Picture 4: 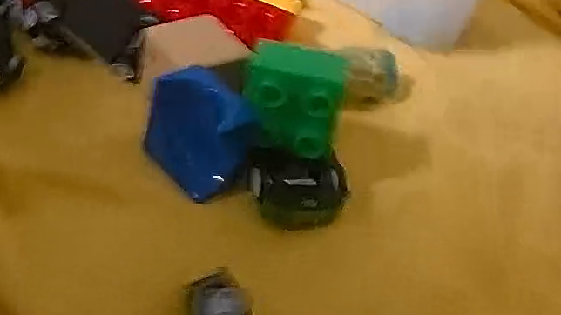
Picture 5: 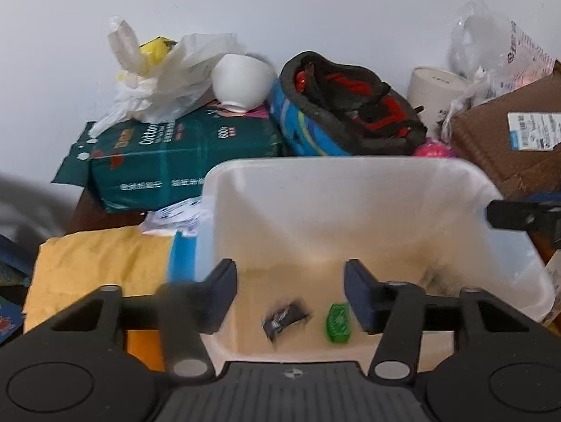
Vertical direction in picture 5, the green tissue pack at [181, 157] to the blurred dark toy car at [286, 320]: down.
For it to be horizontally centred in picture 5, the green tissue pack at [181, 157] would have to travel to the right.
